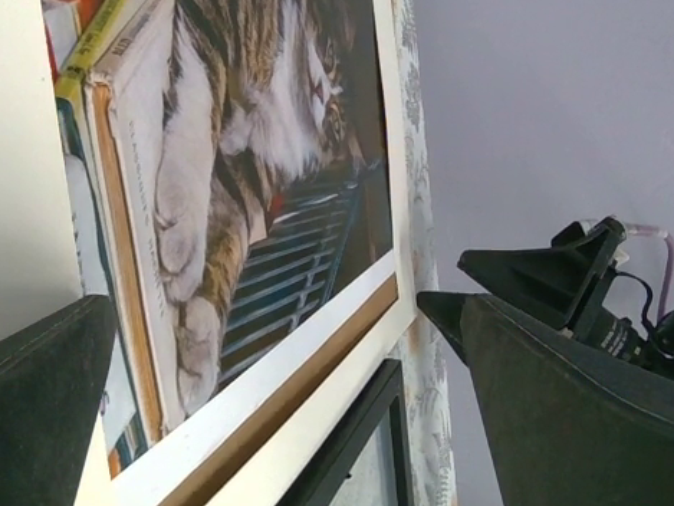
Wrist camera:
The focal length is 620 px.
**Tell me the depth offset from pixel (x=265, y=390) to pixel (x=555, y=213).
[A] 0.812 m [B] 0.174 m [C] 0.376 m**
[C] 0.376 m

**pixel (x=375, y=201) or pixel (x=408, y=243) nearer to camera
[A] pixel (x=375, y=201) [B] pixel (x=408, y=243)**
[A] pixel (x=375, y=201)

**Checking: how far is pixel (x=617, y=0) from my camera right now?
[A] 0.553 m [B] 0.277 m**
[A] 0.553 m

